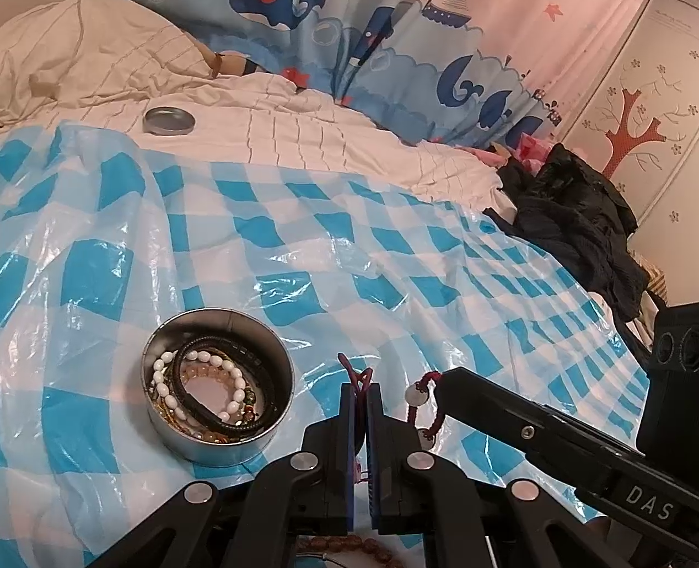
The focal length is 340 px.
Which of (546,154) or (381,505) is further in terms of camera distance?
(546,154)

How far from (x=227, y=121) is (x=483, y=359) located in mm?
631

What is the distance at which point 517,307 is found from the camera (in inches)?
19.47

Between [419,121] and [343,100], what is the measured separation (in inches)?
9.68

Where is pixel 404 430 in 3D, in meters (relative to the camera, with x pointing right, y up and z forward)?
(0.016, -0.043, 0.092)

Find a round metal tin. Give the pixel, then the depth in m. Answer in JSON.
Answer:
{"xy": [219, 385], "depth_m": 0.219}

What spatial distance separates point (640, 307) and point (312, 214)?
1.133 metres

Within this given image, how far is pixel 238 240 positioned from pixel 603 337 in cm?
80.0

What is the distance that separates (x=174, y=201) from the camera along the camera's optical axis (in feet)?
1.137

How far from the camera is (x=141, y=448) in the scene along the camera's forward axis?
0.539ft

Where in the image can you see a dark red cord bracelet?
(426,407)

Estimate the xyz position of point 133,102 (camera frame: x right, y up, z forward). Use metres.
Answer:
(-0.445, 0.385, 0.525)

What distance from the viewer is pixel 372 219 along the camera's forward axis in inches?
20.58

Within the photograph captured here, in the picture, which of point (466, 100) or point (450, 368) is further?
point (466, 100)

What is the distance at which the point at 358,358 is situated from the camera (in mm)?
289

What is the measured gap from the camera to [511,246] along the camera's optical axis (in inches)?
31.08

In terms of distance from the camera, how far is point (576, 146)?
1396 mm

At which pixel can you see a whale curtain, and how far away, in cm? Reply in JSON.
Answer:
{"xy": [357, 32], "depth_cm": 82.1}

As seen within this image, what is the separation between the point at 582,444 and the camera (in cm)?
8.3

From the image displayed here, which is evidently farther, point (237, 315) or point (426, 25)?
point (426, 25)
